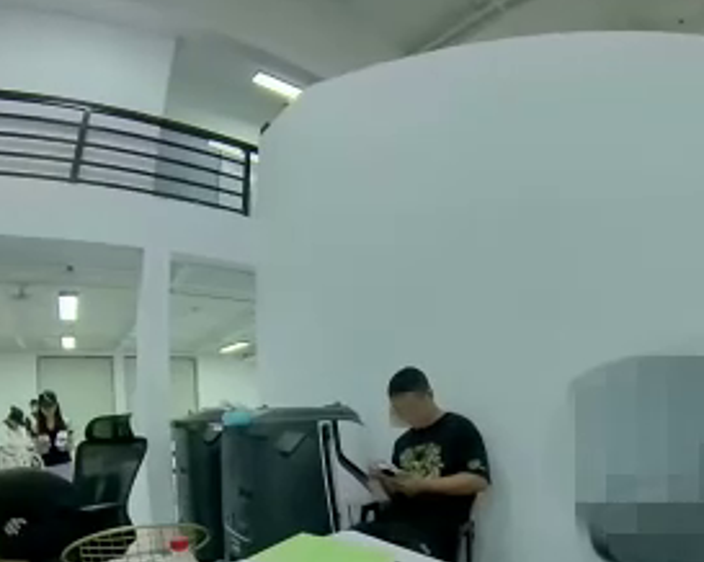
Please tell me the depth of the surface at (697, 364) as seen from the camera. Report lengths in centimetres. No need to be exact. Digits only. 10
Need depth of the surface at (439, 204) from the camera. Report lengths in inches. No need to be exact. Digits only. 78
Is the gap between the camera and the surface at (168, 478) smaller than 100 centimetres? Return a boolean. false
